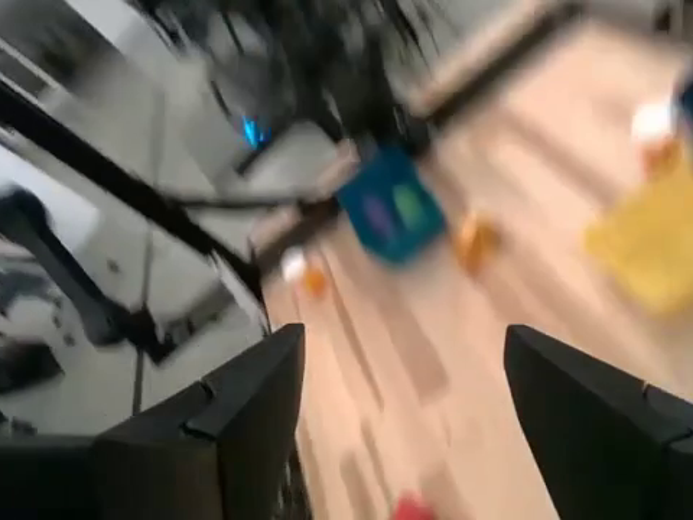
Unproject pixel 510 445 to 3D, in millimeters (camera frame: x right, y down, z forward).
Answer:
(169, 191, 473)

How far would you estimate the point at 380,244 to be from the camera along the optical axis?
0.721 meters

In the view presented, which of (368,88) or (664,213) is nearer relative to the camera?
(664,213)

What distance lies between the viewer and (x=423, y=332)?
0.616 meters

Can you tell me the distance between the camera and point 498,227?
63.8cm

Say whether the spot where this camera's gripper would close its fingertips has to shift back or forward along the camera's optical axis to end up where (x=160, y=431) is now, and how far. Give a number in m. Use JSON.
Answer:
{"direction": "back", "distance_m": 0.048}

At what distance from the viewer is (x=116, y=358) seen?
10.277 ft

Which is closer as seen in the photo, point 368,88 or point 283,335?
point 283,335

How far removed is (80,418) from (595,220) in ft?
10.802

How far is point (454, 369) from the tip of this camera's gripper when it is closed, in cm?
48.1

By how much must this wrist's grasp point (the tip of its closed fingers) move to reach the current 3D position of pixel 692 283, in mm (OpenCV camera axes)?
(312, 3, 318)

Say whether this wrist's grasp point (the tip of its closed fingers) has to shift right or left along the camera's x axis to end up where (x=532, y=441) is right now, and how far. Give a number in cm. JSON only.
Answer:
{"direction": "right", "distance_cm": 2.2}

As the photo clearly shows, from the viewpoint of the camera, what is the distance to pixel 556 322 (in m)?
0.515

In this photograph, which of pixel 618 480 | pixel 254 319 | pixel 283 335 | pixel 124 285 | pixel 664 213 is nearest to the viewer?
pixel 618 480

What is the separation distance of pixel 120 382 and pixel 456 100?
2.822 meters

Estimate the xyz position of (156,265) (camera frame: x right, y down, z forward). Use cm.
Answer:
(-132.3, 3.6, 330.3)

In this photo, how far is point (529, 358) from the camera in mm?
90

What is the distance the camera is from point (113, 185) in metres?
0.727

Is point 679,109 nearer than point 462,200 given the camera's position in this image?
Yes

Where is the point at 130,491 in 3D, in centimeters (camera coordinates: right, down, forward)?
(-1.9, 2.1, 4.2)

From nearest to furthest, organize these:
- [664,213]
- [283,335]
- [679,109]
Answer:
[283,335] < [679,109] < [664,213]

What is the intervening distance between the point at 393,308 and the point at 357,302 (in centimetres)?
7.3

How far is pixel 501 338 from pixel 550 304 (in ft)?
0.226

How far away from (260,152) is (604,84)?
0.773 metres

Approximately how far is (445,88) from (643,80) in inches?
13.41

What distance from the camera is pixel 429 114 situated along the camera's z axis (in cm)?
84.6

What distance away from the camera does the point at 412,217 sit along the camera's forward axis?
711mm
